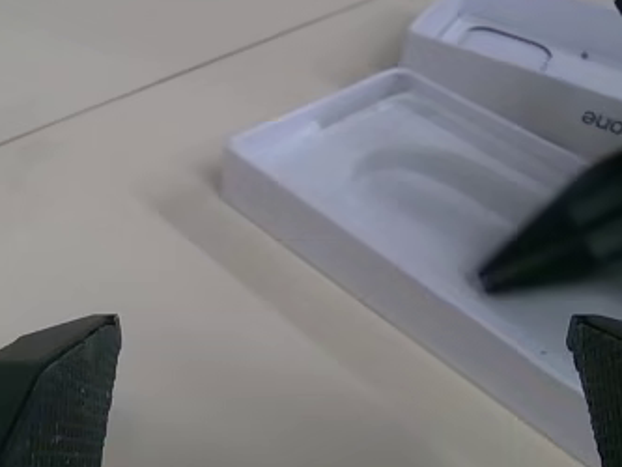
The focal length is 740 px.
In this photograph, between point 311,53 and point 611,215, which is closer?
point 611,215

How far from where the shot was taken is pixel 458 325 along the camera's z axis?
19.6 centimetres

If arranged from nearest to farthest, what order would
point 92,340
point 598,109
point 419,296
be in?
point 92,340
point 419,296
point 598,109

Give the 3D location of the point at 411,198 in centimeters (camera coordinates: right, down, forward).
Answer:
(3.4, -1.2, 25.5)

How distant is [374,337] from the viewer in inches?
8.26

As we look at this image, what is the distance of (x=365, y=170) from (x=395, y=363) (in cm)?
8.3

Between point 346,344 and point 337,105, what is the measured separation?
11.1cm

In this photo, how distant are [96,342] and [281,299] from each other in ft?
0.41

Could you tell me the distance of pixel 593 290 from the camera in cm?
22.6

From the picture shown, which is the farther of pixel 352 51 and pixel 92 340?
pixel 352 51

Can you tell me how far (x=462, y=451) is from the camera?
0.18 meters

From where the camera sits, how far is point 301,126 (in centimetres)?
27.0

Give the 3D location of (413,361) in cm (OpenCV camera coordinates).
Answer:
(2.8, 3.6, 20.4)

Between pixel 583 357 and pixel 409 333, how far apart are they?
0.354 feet

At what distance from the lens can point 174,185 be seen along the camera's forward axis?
0.25 meters

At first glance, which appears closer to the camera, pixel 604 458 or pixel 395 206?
pixel 604 458

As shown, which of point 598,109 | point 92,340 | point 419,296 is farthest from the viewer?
point 598,109

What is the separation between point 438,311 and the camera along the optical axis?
0.653 feet

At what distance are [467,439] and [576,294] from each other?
65mm

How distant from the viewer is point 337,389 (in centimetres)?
19.3

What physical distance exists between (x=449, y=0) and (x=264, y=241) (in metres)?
0.19

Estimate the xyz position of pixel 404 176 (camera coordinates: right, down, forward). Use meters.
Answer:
(0.033, -0.020, 0.265)

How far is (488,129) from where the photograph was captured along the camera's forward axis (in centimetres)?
28.7
